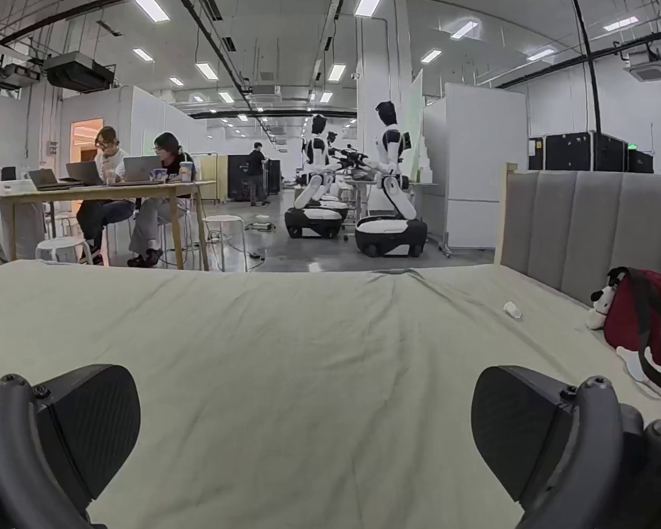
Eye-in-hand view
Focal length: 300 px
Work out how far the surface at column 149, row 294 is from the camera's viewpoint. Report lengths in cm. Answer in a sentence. The range from the camera to the surface at column 149, row 294 is 69.9 cm.
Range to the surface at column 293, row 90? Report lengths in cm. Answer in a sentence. From where the picture was taken, the surface at column 293, row 90 is about 768.8 cm away.
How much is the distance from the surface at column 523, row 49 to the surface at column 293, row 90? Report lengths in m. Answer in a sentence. The vector from the surface at column 523, row 49 to the surface at column 293, row 90 has a length of 6.799 m.
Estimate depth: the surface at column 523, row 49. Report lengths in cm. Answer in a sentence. From the lens, the surface at column 523, row 49 is about 552.6 cm away.
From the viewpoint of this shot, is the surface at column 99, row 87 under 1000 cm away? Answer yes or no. yes
